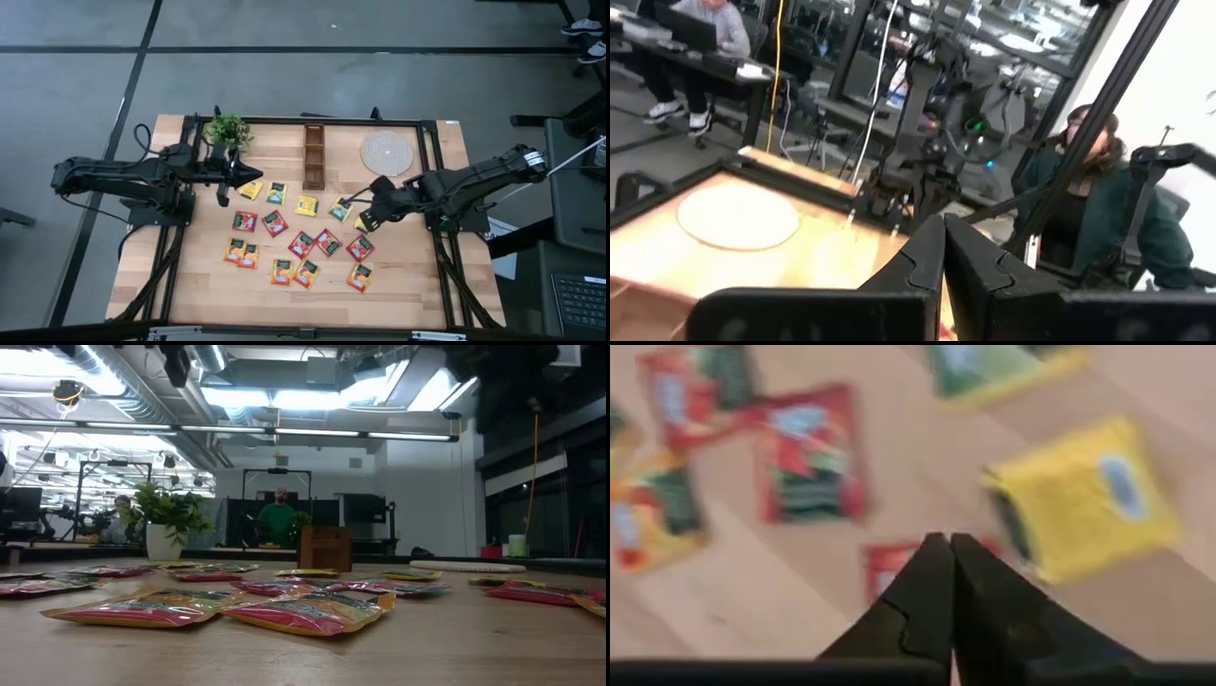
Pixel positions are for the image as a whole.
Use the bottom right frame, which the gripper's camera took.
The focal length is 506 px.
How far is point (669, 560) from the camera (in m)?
0.328
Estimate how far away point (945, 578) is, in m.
0.084
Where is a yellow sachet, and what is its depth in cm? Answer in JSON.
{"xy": [1085, 503], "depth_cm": 24.7}
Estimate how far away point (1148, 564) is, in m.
0.243
